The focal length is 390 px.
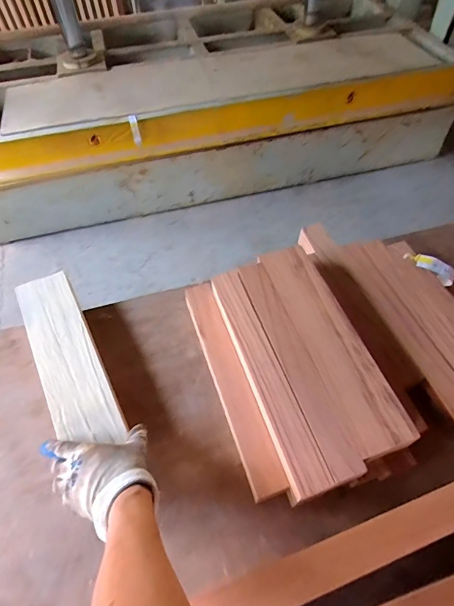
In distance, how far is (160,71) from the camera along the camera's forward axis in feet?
4.981

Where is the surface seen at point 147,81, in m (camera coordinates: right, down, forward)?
(-0.309, -0.866, 1.506)

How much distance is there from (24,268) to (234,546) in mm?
1588

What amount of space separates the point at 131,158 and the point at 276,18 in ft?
3.222

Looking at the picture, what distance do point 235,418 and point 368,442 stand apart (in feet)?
0.636

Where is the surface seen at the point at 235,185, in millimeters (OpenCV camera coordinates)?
(39, -550, 1811)

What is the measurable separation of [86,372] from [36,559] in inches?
10.14

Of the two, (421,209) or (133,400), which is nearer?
(133,400)

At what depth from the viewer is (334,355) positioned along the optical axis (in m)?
0.585

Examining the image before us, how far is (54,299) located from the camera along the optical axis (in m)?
0.706

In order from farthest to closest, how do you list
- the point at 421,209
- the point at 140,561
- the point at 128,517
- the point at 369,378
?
the point at 421,209 → the point at 369,378 → the point at 128,517 → the point at 140,561

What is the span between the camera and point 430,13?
174.7 centimetres

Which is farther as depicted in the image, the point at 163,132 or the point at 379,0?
the point at 379,0

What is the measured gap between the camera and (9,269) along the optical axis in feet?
5.639

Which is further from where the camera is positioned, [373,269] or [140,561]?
[373,269]

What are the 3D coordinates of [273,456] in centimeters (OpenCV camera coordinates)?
(6.6, 21.9, 55.2)

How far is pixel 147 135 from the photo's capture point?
1.579m

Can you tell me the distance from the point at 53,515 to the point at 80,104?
143.9 centimetres

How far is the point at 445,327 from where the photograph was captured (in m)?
0.641

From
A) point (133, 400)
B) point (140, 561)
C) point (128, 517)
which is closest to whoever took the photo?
point (140, 561)

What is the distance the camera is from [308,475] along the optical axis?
19.60 inches

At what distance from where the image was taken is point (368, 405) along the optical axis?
542mm

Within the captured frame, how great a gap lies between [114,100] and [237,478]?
142.8 centimetres
